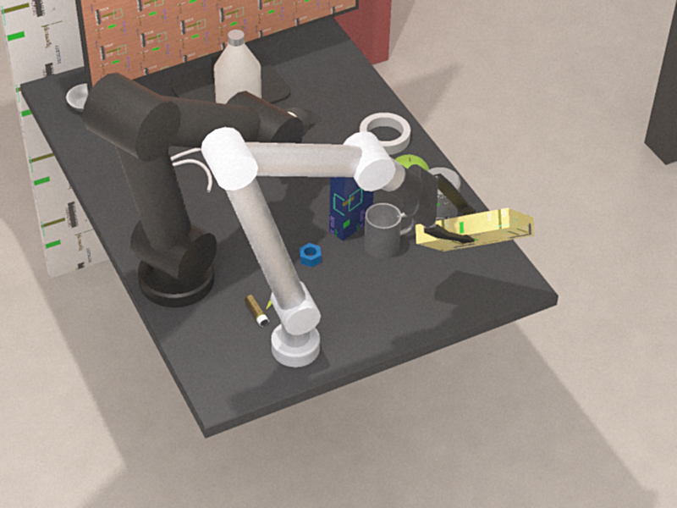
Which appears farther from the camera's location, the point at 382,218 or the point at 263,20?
the point at 263,20

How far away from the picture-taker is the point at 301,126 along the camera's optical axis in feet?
8.333

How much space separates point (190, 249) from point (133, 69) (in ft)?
1.689

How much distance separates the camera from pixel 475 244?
2569mm

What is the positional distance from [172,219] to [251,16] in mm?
640

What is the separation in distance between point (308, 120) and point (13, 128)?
4.679ft

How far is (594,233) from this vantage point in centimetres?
362.7

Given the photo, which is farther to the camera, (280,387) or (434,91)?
(434,91)

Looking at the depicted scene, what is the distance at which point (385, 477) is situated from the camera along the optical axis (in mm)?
3100

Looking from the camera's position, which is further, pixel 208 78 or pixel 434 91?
pixel 434 91

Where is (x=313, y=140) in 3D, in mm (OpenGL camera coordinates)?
(-51, 233, -2950)

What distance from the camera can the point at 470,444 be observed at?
316.3 cm

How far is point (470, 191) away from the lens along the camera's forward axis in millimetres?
2852

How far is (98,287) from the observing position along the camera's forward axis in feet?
11.382

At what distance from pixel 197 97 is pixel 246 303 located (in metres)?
0.593

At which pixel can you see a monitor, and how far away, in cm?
(189, 37), 289.8 cm

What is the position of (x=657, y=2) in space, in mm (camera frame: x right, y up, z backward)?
(956, 751, -4309)

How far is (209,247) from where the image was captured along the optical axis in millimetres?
2593
